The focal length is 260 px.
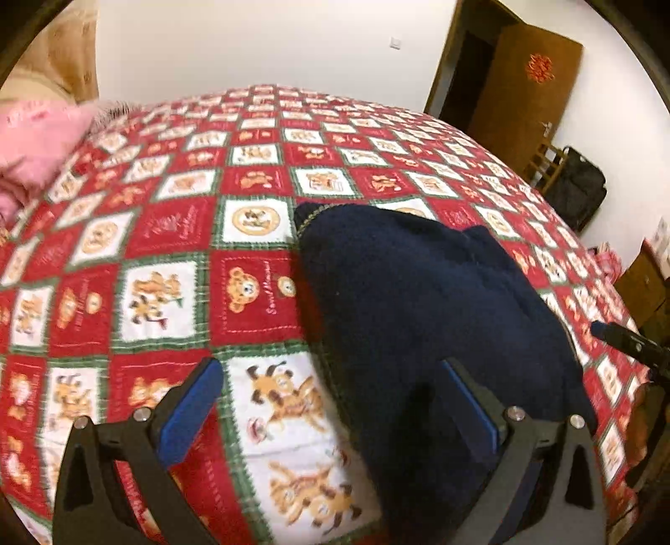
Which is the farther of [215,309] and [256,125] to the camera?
[256,125]

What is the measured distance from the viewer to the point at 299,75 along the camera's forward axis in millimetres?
1296

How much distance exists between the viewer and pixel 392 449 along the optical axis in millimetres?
115

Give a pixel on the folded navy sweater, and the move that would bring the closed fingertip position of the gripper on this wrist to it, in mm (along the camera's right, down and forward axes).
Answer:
(418, 301), offset (57, -25, 21)

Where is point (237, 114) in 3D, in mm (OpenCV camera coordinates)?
(-242, -459, 541)

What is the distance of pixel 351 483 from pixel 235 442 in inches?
3.17

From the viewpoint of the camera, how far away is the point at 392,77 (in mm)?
1477

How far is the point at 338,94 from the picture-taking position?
1.502 metres

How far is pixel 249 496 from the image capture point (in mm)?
112

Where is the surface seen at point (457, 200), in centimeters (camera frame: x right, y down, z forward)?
(22.3, -14.7, 38.0)

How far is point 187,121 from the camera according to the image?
489 millimetres

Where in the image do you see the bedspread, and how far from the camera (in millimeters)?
[251,184], 309 millimeters

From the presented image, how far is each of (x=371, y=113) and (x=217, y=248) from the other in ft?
2.732

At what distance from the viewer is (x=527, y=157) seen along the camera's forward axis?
5.029 feet

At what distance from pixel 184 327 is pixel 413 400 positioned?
6.72 inches

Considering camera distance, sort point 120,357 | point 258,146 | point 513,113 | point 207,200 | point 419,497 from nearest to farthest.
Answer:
point 419,497 → point 120,357 → point 207,200 → point 258,146 → point 513,113

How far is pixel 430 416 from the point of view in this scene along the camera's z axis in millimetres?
117

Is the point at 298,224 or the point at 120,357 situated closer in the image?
the point at 120,357

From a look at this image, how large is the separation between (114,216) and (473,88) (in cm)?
421.9
